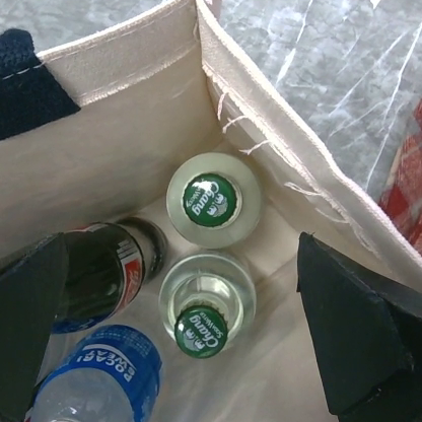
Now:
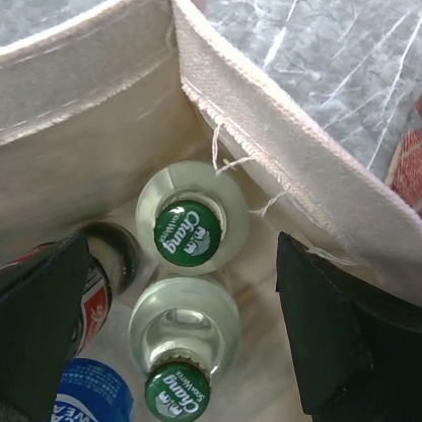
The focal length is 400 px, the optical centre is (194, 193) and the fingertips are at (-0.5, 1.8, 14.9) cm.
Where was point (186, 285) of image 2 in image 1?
[208, 258]
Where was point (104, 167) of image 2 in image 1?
[143, 146]
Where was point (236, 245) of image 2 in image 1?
[251, 223]
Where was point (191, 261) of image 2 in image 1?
[212, 221]
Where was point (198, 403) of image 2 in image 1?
[218, 339]
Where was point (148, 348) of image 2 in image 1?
[177, 303]
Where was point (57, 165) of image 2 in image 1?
[112, 136]
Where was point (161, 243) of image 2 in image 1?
[189, 208]
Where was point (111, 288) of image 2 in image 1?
[144, 264]
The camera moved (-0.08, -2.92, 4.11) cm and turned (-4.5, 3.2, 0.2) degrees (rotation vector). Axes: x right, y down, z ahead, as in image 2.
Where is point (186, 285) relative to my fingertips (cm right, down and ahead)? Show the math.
Match in image 1: (208, 258)
Lens distortion: small
Corrected for the turn = (208, 258) rotated by (4.5, -3.2, -0.2) degrees = (186, 226)
Parallax in y = 226 - 285 = -59 px
Pixels from centre = 226 - 193 = 33 px
Depth = (focal length * move down - pixels from centre * move ahead) / parallax = (400 * (-2.92) - 33 * 4.11) / (-59) = (-1168 - 135.63) / (-59) = -1303.63 / (-59) = 22.1 cm
Right of the camera = (x - centre x) * depth / focal length = (186 - 194) * 22.1 / 400 = -0.4 cm
Down from the camera = (y - centre y) * depth / focal length = (285 - 193) * 22.1 / 400 = 5.1 cm
Offset = (right, down, depth) - fingertips = (-0.4, 5.1, 22.1) - (-0.5, 1.8, 14.9) = (0.1, 3.3, 7.2) cm
Between the fingers? no
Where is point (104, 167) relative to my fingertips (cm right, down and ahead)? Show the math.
Match in image 1: (143, 146)
Lens distortion: small
Corrected for the turn = (143, 146) rotated by (4.5, -3.2, -0.2) degrees = (119, 113)
Parallax in y = 113 - 167 = -54 px
Pixels from centre = 113 - 193 = -80 px
Depth = (focal length * move down - pixels from centre * move ahead) / parallax = (400 * (-2.92) - (-80) * 4.11) / (-54) = (-1168 - (-328.8)) / (-54) = -839.2 / (-54) = 15.5 cm
Right of the camera = (x - centre x) * depth / focal length = (104 - 194) * 15.5 / 400 = -3.5 cm
Down from the camera = (y - centre y) * depth / focal length = (167 - 193) * 15.5 / 400 = -1.0 cm
Offset = (right, down, depth) - fingertips = (-3.5, -1.0, 15.5) - (-0.5, 1.8, 14.9) = (-3.0, -2.8, 0.6) cm
Between the fingers? no
